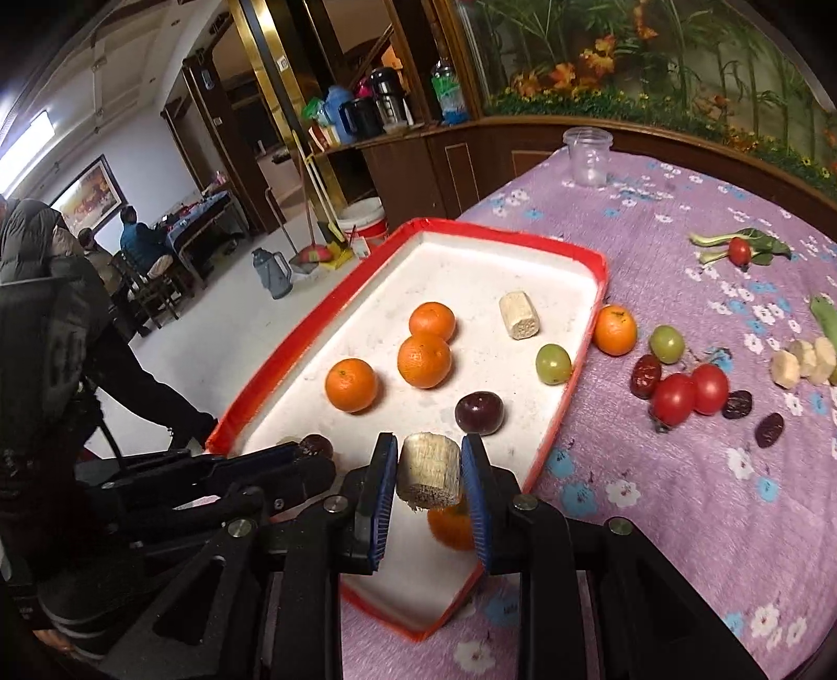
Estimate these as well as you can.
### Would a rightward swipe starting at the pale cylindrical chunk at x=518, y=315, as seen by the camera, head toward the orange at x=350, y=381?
No

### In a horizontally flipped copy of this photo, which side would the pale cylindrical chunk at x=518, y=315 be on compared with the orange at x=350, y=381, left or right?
Left

